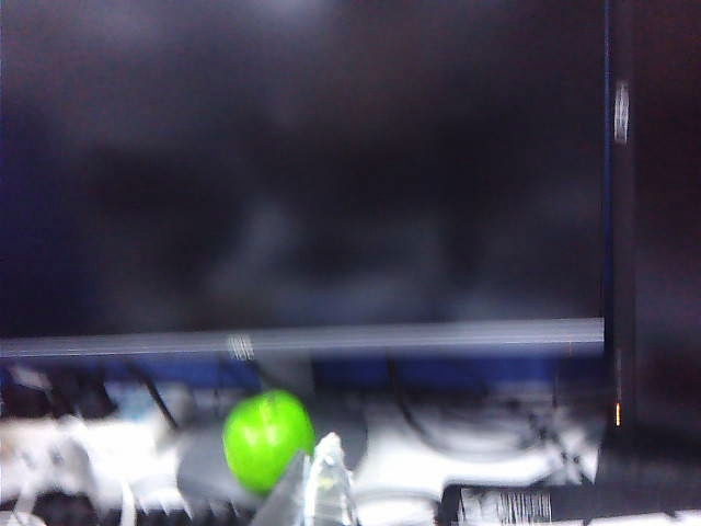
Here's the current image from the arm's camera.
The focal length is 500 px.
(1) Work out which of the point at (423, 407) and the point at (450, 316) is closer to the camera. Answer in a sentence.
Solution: When the point at (423, 407) and the point at (450, 316) are compared by distance to the camera, the closer is the point at (450, 316).
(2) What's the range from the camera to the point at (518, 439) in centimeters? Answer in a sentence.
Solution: The point at (518, 439) is at a depth of 50.2 cm.
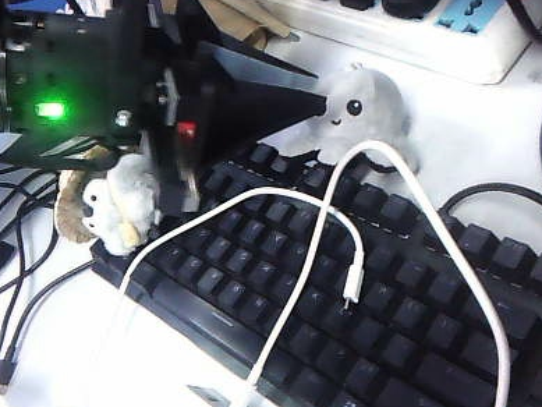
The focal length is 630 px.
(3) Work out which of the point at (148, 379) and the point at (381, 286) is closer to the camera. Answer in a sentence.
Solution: When the point at (148, 379) and the point at (381, 286) are compared by distance to the camera, the closer is the point at (381, 286).
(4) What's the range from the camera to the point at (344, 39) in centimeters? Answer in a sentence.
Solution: The point at (344, 39) is at a depth of 48.7 cm.
